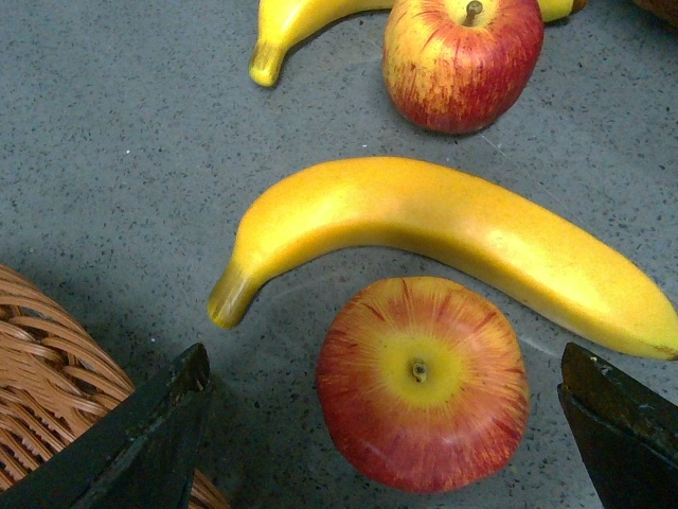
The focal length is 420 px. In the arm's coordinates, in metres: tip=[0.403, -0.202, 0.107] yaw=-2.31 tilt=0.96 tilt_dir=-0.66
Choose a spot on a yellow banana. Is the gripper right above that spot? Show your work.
Yellow banana: at (434, 211)
Going straight down, the gripper lands at: (375, 368)
Gap right in the image: about 0.025 m
Gap up in the image: about 0.069 m
Image right, in the arm's axes = (cos(yaw), sin(yaw)) = (cos(-2.31), sin(-2.31)) = (-0.674, -0.739)
Image up, in the arm's axes = (-sin(yaw), cos(yaw)) = (0.739, -0.674)
Move = gap right * image right + gap up * image up = 0.025 * (-0.674, -0.739) + 0.069 * (0.739, -0.674) = (0.034, -0.065) m
Target = tip + move = (0.403, -0.202) + (0.034, -0.065) = (0.437, -0.267) m
Distance to move = sqrt(0.034^2 + (-0.065)^2) = 0.073 m
Lined up (within 0.02 m)? 0.073 >= 0.02, so no
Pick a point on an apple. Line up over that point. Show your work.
Apple: at (422, 387)
Going straight down, the gripper lands at: (375, 368)
Gap right in the image: about 0.012 m
Gap up in the image: about -0.006 m
Image right, in the arm's axes = (cos(yaw), sin(yaw)) = (cos(-2.31), sin(-2.31)) = (-0.674, -0.739)
Image up, in the arm's axes = (-sin(yaw), cos(yaw)) = (0.739, -0.674)
Move = gap right * image right + gap up * image up = 0.012 * (-0.674, -0.739) + (-0.006) * (0.739, -0.674) = (-0.013, -0.005) m
Target = tip + move = (0.403, -0.202) + (-0.013, -0.005) = (0.390, -0.207) m
Distance to move = sqrt((-0.013)^2 + (-0.005)^2) = 0.014 m
Lined up to begin with (within 0.02 m)? 0.014 < 0.02, so yes
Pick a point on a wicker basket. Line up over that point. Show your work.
Wicker basket: at (59, 382)
Going straight down, the gripper lands at: (375, 368)
Gap right in the image: about -0.093 m
Gap up in the image: about -0.006 m
Image right, in the arm's axes = (cos(yaw), sin(yaw)) = (cos(-2.31), sin(-2.31)) = (-0.674, -0.739)
Image up, in the arm's axes = (-sin(yaw), cos(yaw)) = (0.739, -0.674)
Move = gap right * image right + gap up * image up = -0.093 * (-0.674, -0.739) + (-0.006) * (0.739, -0.674) = (0.058, 0.073) m
Target = tip + move = (0.403, -0.202) + (0.058, 0.073) = (0.461, -0.129) m
Distance to move = sqrt(0.058^2 + 0.073^2) = 0.093 m
Lined up to begin with (within 0.02 m)? 0.093 >= 0.02, so no
